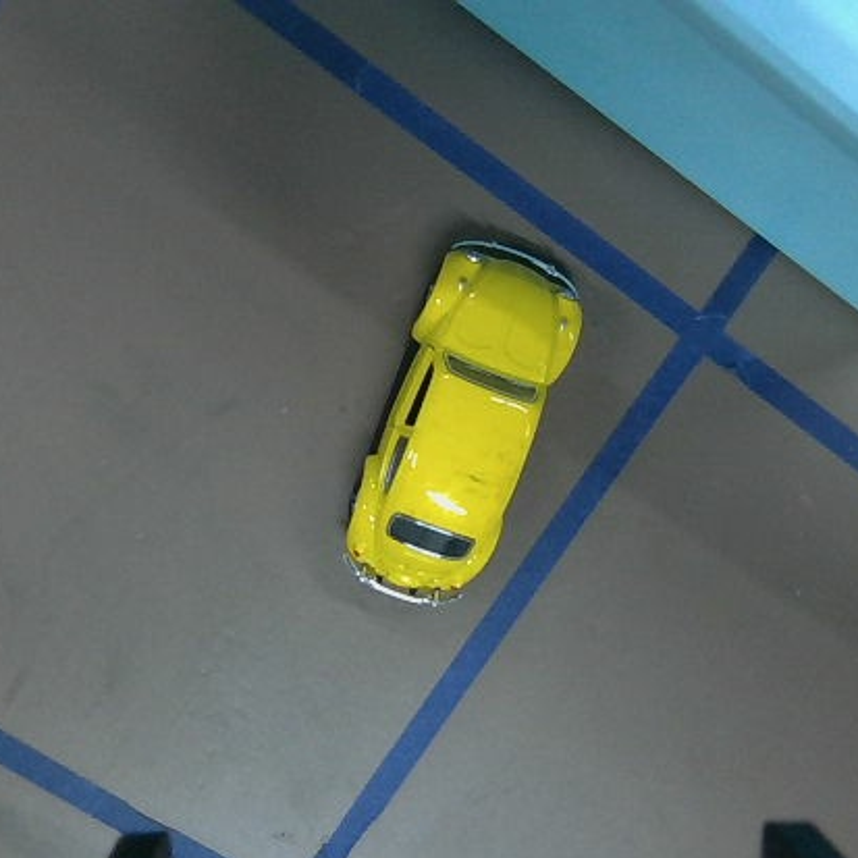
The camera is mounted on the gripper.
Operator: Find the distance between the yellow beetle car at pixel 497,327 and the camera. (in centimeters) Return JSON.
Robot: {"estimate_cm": 28.5}
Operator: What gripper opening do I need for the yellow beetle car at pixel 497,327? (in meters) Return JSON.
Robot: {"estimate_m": 0.046}
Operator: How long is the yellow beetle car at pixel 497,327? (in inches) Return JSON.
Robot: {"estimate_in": 4.6}
